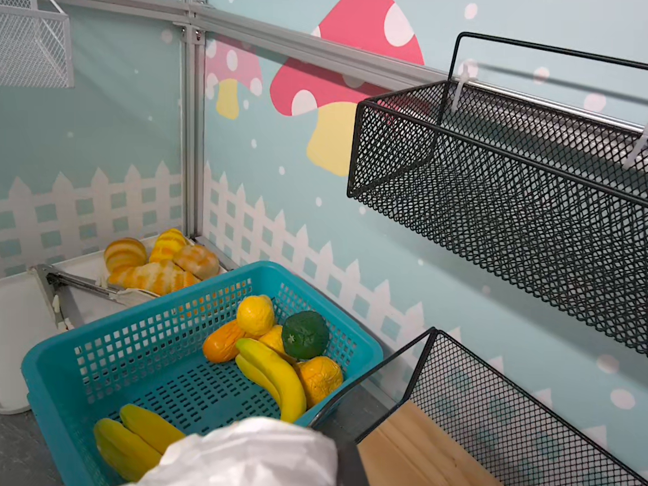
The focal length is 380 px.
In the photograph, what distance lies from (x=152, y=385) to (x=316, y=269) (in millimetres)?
299

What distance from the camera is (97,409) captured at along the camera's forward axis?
0.481 meters

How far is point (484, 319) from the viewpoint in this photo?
472 mm

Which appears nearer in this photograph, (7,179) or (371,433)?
(371,433)

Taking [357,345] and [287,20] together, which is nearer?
[357,345]

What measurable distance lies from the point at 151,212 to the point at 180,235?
100mm

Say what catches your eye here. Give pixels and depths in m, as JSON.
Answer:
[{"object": "teal basket", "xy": [131, 357], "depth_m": 0.504}]

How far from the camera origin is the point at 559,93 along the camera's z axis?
1.218 ft

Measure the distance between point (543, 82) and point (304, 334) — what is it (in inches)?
15.63

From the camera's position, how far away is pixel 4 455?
427 millimetres

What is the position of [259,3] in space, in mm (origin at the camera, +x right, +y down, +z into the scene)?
(-102, -356, 618)

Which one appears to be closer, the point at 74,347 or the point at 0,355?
the point at 74,347

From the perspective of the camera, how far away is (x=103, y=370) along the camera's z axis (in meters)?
0.483

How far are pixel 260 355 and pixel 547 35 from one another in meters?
0.483

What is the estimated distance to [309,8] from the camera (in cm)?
55.3

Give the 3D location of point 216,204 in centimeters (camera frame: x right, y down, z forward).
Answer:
(-23.4, -7.8, 83.8)

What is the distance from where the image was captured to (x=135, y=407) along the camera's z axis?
44.4 cm

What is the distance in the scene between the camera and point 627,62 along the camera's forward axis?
298mm
